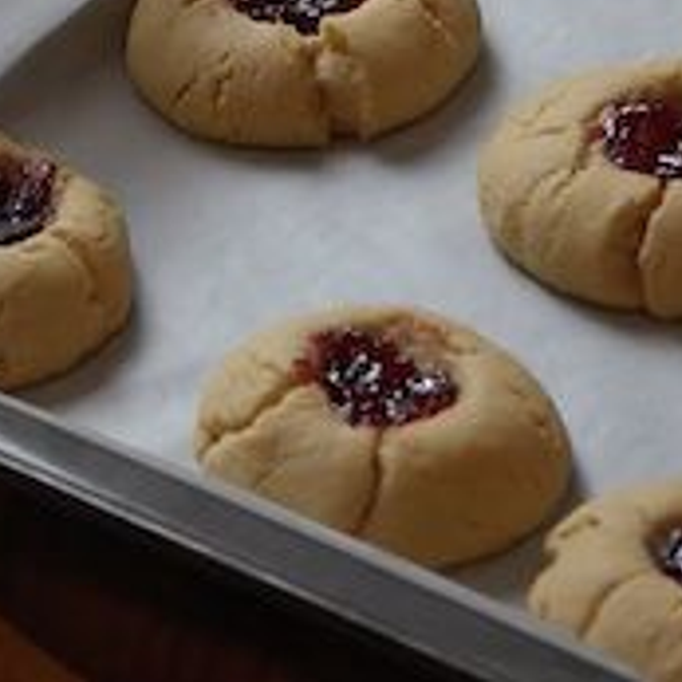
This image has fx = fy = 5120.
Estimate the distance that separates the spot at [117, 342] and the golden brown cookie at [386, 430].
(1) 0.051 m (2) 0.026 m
(1) 0.051 m
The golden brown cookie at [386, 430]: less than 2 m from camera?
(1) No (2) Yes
(2) Yes
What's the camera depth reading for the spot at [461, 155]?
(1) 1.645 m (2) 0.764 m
(2) 0.764 m
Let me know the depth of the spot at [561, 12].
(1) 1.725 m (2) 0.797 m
(2) 0.797 m
